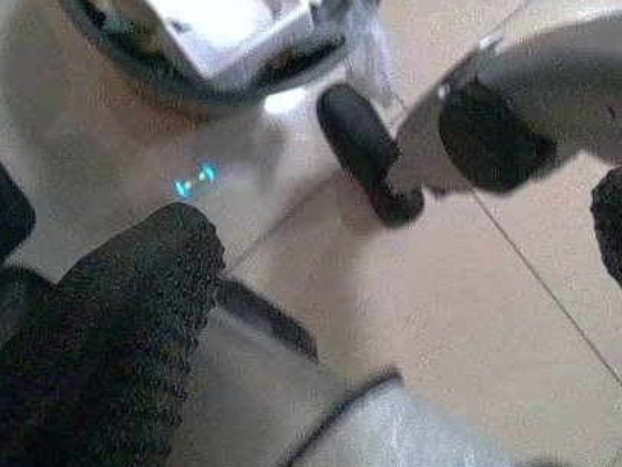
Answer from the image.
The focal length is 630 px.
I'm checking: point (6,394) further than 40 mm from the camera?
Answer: yes
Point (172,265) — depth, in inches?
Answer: 3.4 in
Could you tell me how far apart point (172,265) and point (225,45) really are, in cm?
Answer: 42.6 cm
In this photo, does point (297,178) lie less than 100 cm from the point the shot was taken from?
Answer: yes
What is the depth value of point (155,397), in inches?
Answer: 3.2 in
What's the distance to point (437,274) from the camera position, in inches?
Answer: 28.6 in
